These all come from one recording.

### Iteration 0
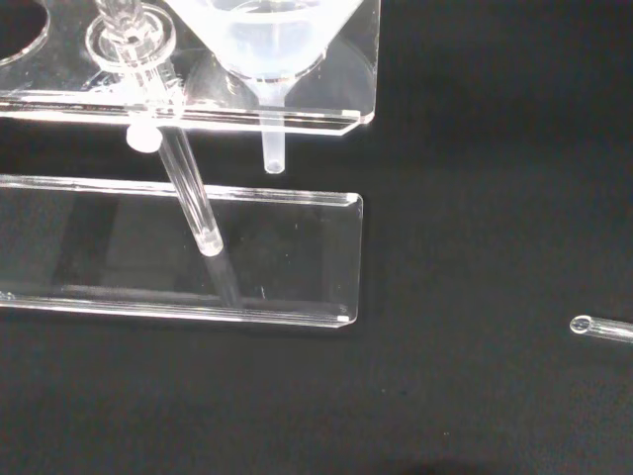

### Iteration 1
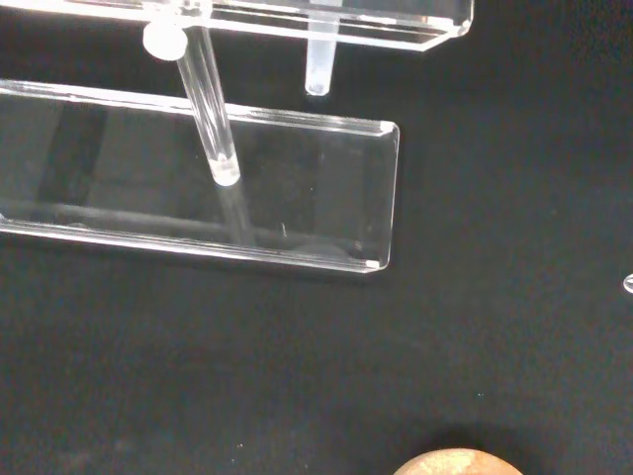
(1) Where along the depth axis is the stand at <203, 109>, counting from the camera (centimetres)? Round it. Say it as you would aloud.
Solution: Twenty-eight centimetres.
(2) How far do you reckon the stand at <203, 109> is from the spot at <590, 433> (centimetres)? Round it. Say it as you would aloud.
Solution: Twenty-five centimetres.
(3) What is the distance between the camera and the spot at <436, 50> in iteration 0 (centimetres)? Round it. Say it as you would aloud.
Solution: Forty-nine centimetres.
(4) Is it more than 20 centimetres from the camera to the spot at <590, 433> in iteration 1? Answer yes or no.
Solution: Yes.
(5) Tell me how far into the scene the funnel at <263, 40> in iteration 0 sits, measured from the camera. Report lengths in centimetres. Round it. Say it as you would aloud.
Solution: Twenty centimetres.
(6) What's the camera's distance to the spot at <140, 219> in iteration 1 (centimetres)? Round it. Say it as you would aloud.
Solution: Thirty-five centimetres.
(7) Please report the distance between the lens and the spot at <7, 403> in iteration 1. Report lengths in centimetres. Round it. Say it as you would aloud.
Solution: Thirty-one centimetres.
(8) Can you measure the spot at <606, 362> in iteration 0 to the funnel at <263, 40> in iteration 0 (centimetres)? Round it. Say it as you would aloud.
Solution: Twenty-nine centimetres.
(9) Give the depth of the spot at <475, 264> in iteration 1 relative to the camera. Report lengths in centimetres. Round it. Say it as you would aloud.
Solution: Thirty-four centimetres.
